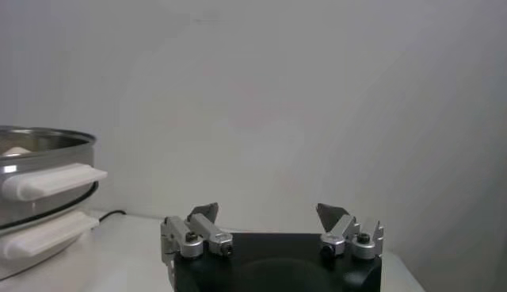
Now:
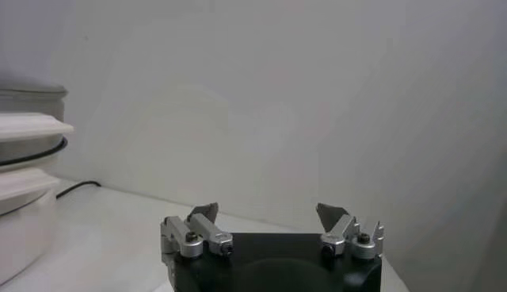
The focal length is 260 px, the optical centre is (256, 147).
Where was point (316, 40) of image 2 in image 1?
[315, 61]
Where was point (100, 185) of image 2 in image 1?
[125, 213]
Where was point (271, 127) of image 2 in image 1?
[280, 145]
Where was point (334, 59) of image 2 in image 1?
[334, 76]
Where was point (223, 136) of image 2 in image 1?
[236, 157]
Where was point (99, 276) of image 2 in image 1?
out of view
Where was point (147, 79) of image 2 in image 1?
[161, 111]
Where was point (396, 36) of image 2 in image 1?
[391, 50]
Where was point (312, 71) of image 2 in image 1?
[314, 90]
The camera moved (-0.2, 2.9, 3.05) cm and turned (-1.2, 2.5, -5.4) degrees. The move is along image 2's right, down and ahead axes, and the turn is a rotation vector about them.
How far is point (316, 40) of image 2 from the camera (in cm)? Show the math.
Same point in image 1: (315, 61)
Lens distortion: small
Without the rotation = (315, 61) rotated by (1.2, -2.5, 5.4) degrees = (312, 61)
Shift in y = 61 − 40 = 21 px
Pixels from centre = 61 − 147 = -86 px
Depth = (focal length × move down − pixels from centre × move ahead) ÷ shift = (260 × 2.9 − (-86) × 3.05) ÷ 21 = (754 − (-262.3)) ÷ 21 = 1016.3 ÷ 21 = 48.4 cm
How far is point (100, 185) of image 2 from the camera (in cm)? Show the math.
Same point in image 1: (125, 213)
Lens distortion: small
Without the rotation = (125, 213) rotated by (1.2, -2.5, 5.4) degrees = (106, 195)
Shift in y = 195 − 185 = 10 px
Pixels from centre = 195 − 147 = 48 px
Depth = (focal length × move down − pixels from centre × move ahead) ÷ shift = (260 × 2.9 − 48 × 3.05) ÷ 10 = (754 − 146.4) ÷ 10 = 607.6 ÷ 10 = 60.8 cm
